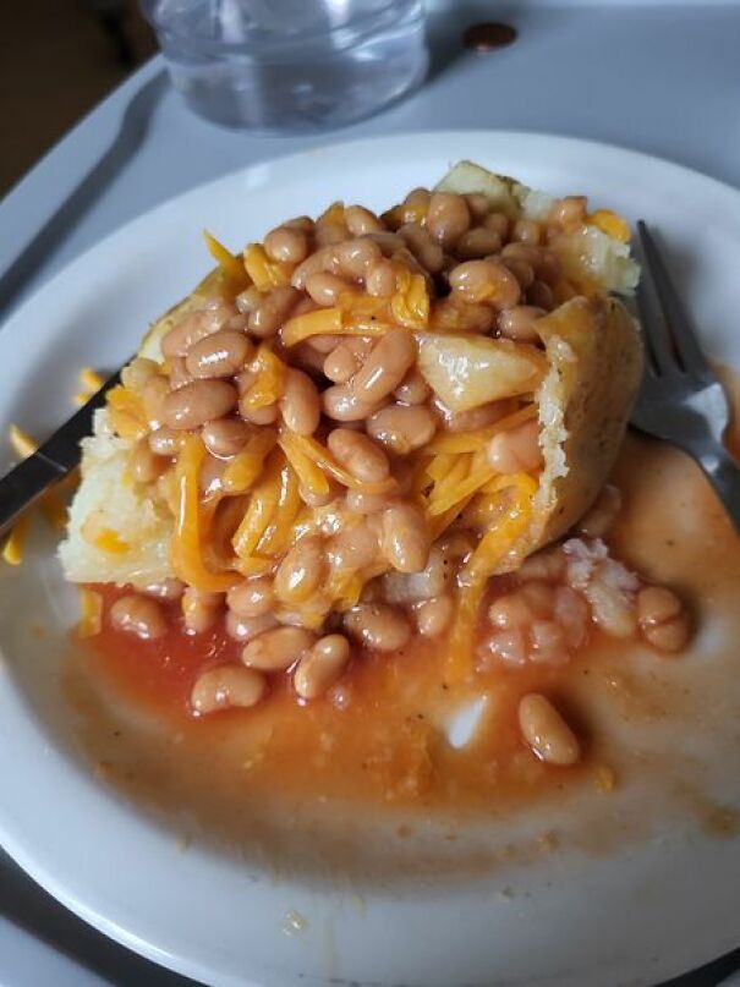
The actual length of the potato flesh seen at x=478, y=369 is close to one inch.
The potato skin seen at x=588, y=400 lies at roughly twelve inches from the camera.
